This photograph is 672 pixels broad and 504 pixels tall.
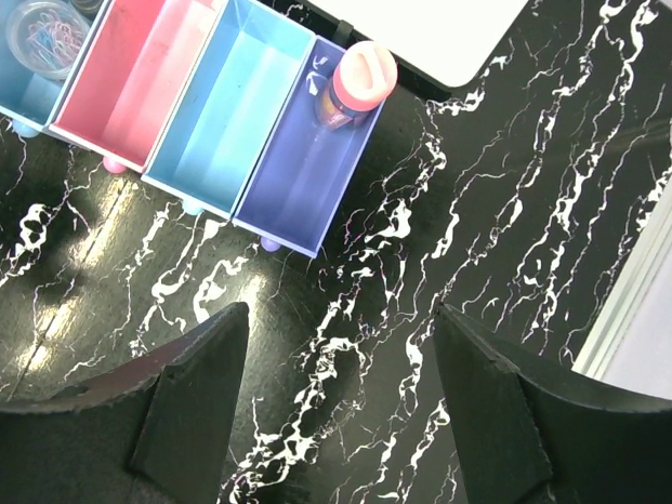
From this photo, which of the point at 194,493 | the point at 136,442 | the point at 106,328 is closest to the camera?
the point at 136,442

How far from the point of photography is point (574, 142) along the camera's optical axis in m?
0.457

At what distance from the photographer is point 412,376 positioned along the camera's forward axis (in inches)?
17.72

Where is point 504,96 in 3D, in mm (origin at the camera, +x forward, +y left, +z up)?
(444, -178, 164)

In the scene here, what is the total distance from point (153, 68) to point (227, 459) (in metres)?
0.389

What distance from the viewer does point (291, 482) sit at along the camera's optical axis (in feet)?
1.446

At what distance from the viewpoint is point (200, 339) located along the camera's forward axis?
0.109 m

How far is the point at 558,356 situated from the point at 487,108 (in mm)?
286

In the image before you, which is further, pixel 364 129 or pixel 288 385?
pixel 288 385

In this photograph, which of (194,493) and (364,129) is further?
(364,129)

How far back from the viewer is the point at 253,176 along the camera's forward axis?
34.3cm

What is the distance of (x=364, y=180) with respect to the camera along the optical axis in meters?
0.431

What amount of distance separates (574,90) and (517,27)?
0.091m

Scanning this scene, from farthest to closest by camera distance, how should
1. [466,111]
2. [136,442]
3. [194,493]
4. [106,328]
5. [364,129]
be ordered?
[466,111] > [106,328] > [364,129] > [194,493] > [136,442]

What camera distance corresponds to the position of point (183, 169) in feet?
1.322

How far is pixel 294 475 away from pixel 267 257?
0.231 meters

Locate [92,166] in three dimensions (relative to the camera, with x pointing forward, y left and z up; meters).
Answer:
(0.397, 0.227, 0.080)

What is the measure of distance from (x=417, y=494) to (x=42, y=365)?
0.406 meters

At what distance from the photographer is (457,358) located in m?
0.119

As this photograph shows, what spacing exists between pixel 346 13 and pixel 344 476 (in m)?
0.462

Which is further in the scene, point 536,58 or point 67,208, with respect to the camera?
point 536,58

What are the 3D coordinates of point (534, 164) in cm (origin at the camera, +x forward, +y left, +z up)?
(45.3, -21.4, 9.4)

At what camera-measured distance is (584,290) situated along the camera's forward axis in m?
0.470
